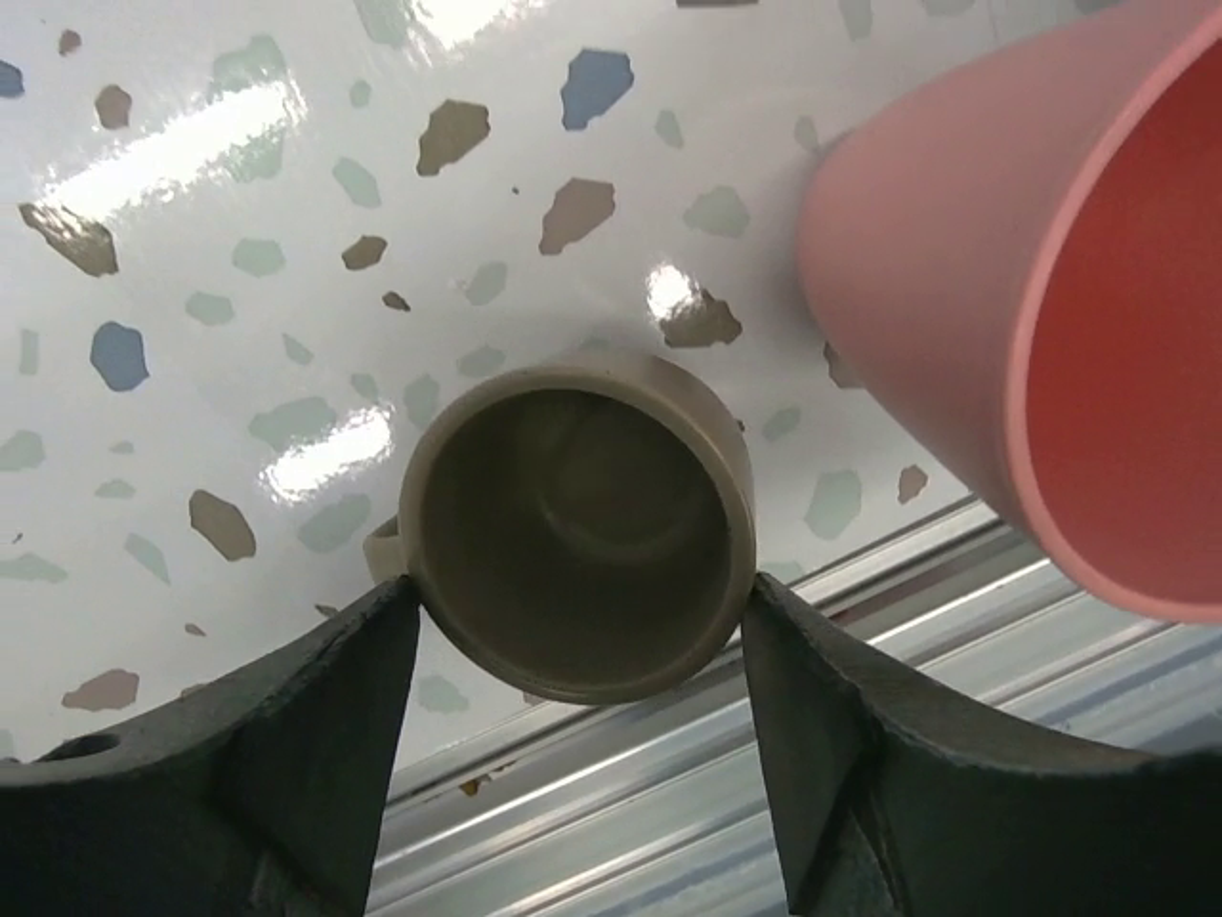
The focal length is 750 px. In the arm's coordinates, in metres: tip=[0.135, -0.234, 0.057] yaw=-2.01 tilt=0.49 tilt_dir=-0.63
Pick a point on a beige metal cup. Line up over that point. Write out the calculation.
Beige metal cup: at (575, 537)
Going straight down, the gripper lands at: (570, 499)
Error right in the image: about 0.000 m
Error up in the image: about -0.010 m
Image right, in the arm's axes = (cos(yaw), sin(yaw)) = (cos(-2.01), sin(-2.01)) = (-0.425, -0.905)
Image up, in the arm's axes = (-sin(yaw), cos(yaw)) = (0.905, -0.425)
Move = error right * image right + error up * image up = 0.000 * (-0.425, -0.905) + (-0.010) * (0.905, -0.425) = (-0.009, 0.004) m
New position = tip + move = (0.135, -0.234) + (-0.009, 0.004) = (0.126, -0.230) m
Distance to move = sqrt((-0.009)^2 + 0.004^2) = 0.010 m
Lined up to begin with (within 0.02 m)? 0.010 < 0.02, so yes
